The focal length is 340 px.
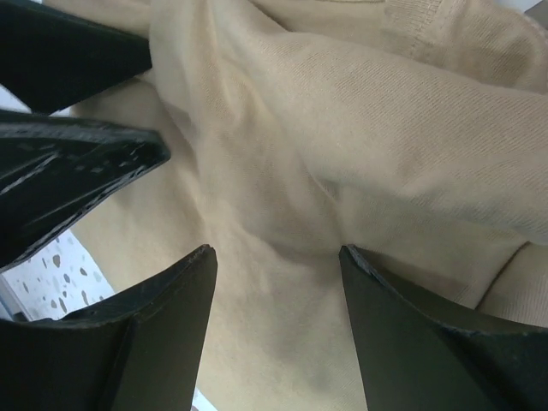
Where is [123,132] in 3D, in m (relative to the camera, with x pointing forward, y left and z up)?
(0.119, 0.056, 0.028)

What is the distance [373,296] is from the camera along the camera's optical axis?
9.9cm

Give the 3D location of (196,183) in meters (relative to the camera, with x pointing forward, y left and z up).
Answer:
(0.175, 0.044, 0.014)

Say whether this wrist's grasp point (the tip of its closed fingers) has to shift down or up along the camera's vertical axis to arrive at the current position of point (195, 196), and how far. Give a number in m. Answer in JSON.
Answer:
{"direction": "up", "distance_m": 0.025}

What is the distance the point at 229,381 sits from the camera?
190 mm

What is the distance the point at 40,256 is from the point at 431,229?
0.472m

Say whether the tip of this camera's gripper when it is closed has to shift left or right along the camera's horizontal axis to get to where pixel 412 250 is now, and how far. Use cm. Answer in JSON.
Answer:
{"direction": "right", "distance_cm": 4.8}

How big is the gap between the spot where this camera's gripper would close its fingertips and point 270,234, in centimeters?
0.8

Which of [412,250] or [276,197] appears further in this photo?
[276,197]

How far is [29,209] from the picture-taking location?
0.118 meters

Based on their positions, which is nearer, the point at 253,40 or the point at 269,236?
the point at 253,40

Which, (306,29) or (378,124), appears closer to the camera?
(378,124)

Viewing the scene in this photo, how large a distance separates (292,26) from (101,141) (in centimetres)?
8.7

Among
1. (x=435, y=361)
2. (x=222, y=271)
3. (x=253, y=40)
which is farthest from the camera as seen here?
(x=222, y=271)

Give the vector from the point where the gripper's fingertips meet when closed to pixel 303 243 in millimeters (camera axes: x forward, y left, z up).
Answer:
(-3, -11, 4)

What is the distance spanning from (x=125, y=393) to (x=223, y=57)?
12.6 centimetres

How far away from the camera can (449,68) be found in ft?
0.354

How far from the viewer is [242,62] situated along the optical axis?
0.130 metres

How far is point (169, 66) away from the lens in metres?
0.160

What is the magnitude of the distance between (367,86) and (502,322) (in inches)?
2.76

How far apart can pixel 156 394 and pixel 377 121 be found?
9.2 cm

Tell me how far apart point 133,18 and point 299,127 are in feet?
0.400

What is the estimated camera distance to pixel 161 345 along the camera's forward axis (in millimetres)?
82

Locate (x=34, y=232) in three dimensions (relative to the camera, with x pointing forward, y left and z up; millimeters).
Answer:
(123, 91, -8)

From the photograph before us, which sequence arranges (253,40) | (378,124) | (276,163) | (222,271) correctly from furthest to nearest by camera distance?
(222,271) → (276,163) → (253,40) → (378,124)

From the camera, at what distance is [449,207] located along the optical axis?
3.63 inches

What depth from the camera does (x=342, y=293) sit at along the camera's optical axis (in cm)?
14.3
